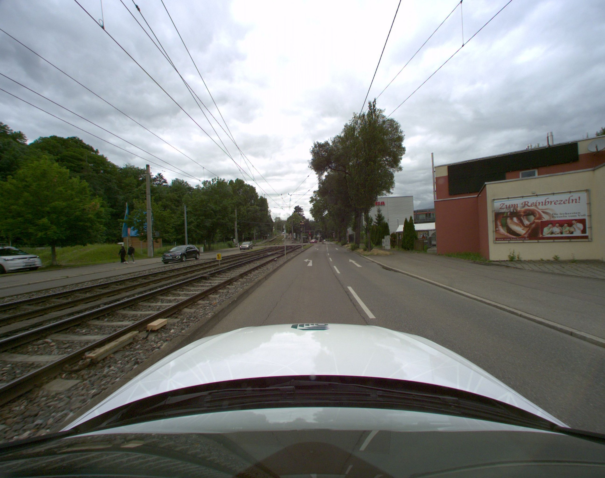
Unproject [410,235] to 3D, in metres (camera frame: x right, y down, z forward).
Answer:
(9.76, -0.16, 21.37)

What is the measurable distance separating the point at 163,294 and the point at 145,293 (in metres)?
0.70

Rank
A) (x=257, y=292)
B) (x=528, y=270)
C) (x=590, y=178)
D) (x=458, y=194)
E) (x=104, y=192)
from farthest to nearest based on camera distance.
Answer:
1. (x=104, y=192)
2. (x=458, y=194)
3. (x=590, y=178)
4. (x=528, y=270)
5. (x=257, y=292)

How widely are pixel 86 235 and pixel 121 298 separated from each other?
17.8 meters

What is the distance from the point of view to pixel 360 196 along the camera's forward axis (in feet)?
68.8

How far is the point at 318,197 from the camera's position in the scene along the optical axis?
2648 inches

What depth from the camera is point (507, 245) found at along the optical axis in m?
11.1

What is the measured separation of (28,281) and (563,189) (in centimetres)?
2782

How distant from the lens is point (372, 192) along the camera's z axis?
21124 mm

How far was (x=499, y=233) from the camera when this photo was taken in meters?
11.2

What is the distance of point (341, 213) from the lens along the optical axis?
149 feet

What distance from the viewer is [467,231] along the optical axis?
15.4 m

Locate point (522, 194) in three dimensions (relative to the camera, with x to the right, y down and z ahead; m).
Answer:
(10.27, -2.02, 10.79)

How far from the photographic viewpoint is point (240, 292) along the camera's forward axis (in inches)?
232

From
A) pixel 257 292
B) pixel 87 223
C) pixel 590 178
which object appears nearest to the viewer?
pixel 257 292

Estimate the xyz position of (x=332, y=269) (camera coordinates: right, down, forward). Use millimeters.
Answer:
(1320, 1647, 11772)

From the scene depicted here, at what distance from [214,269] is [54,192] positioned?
16.6 metres

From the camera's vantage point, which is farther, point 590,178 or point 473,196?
point 473,196

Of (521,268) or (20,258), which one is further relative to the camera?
(20,258)

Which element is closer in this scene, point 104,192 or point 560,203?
point 560,203

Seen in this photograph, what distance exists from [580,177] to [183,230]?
4161 centimetres

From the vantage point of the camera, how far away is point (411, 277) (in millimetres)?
9389

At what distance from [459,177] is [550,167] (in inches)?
195
